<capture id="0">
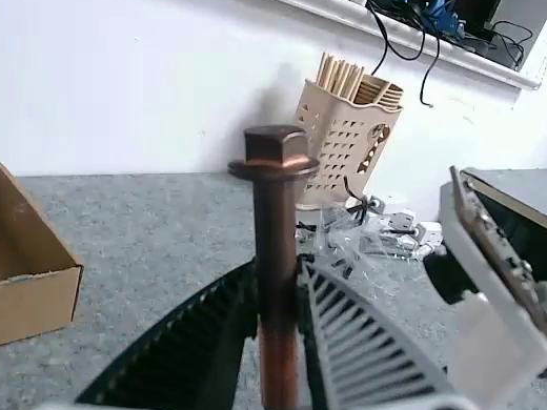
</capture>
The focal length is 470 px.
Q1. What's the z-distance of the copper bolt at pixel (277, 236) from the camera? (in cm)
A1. 11.8 cm

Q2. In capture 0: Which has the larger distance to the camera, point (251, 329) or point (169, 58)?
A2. point (169, 58)

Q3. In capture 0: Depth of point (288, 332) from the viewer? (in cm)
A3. 12.5 cm

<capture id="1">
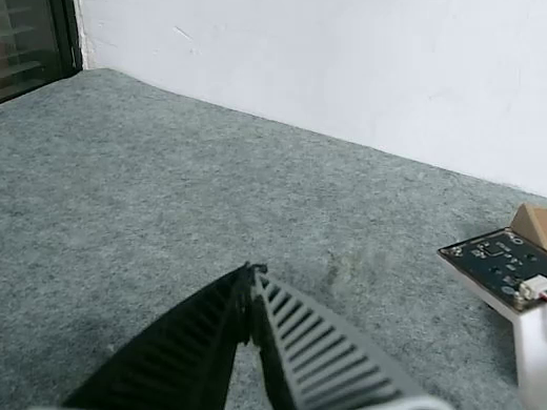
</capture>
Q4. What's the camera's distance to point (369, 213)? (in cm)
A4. 41.1 cm

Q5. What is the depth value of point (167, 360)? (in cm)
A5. 9.6 cm

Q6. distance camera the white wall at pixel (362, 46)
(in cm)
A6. 45.6 cm

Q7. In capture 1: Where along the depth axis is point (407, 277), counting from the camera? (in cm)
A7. 35.2 cm

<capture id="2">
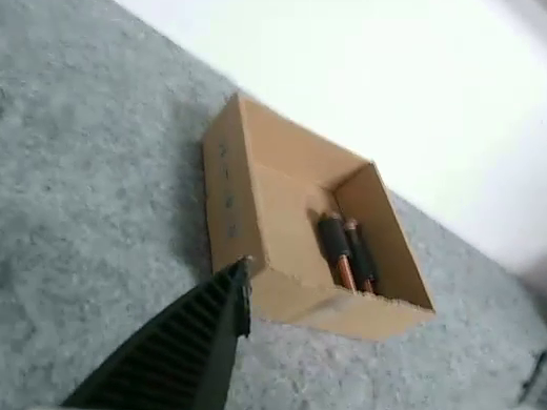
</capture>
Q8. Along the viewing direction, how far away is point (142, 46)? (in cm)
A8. 39.8 cm

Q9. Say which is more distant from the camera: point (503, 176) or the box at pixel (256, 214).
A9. point (503, 176)

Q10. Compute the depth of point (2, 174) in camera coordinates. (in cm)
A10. 24.3 cm

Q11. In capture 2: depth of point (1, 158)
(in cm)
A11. 24.8 cm

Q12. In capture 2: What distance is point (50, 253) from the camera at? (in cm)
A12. 23.2 cm

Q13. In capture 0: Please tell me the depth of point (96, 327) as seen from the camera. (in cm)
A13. 33.7 cm

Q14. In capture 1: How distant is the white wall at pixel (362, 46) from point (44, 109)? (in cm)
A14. 34.1 cm

